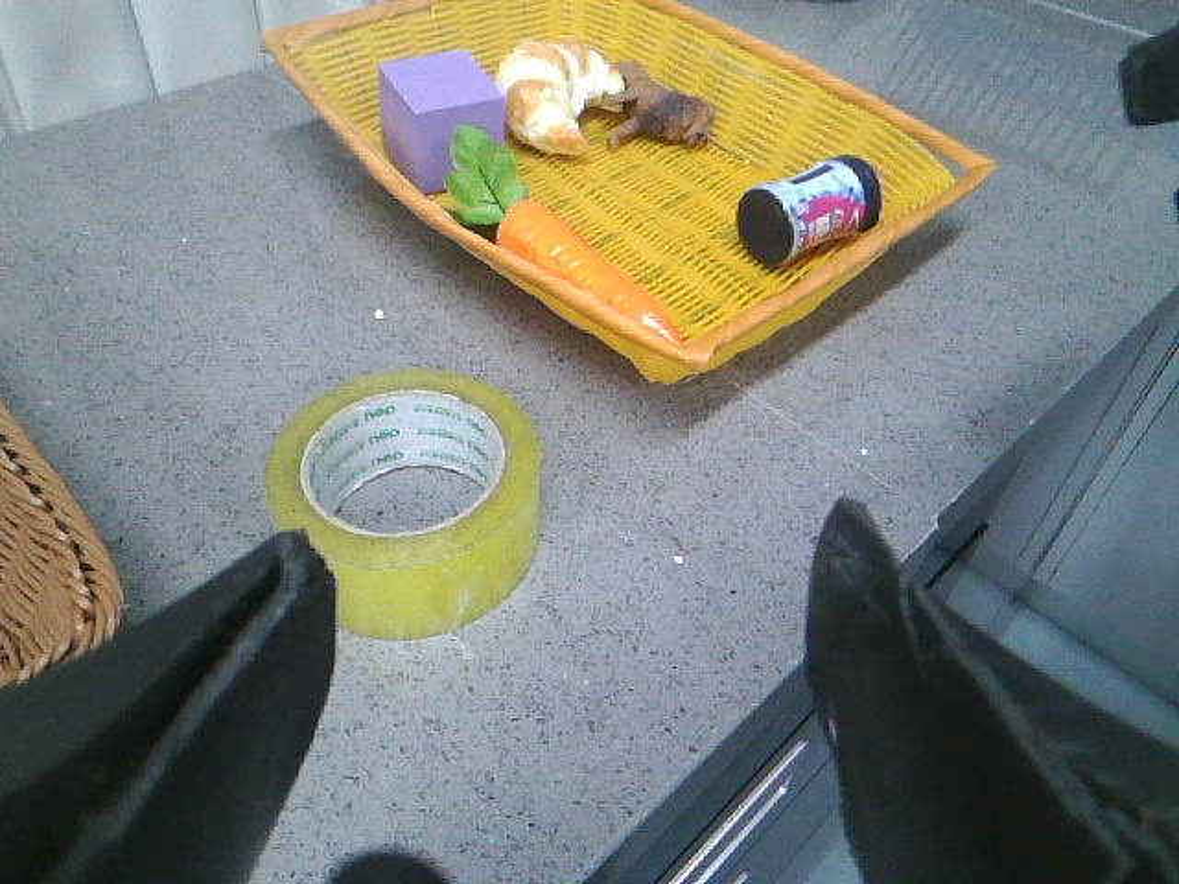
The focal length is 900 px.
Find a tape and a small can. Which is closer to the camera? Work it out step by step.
Tape: pixel (408, 584), depth ≈ 34.1 cm
Small can: pixel (787, 216), depth ≈ 51.4 cm
Compare the depths: 34.1 < 51.4
Closer: tape
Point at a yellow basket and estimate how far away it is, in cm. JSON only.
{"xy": [653, 203], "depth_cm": 59.5}
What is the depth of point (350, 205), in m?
0.593
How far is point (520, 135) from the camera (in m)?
0.615
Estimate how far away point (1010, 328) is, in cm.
52.6
